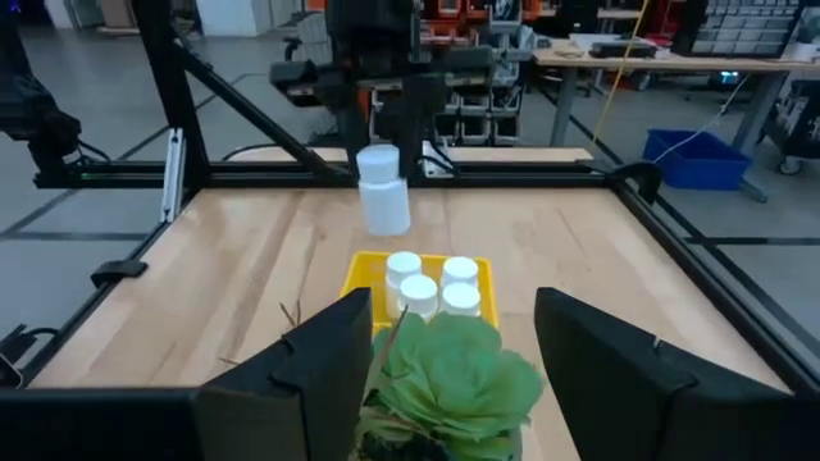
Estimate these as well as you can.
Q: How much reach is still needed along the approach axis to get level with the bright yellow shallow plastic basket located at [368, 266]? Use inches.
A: around 13.1 in
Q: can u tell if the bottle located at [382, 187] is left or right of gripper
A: left
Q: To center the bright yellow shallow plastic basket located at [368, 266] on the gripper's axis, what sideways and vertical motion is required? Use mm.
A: left: 61 mm, down: 145 mm
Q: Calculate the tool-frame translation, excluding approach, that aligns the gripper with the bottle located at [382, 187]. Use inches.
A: left: 1.4 in, down: 1.0 in
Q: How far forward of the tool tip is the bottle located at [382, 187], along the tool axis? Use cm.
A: around 22.7 cm
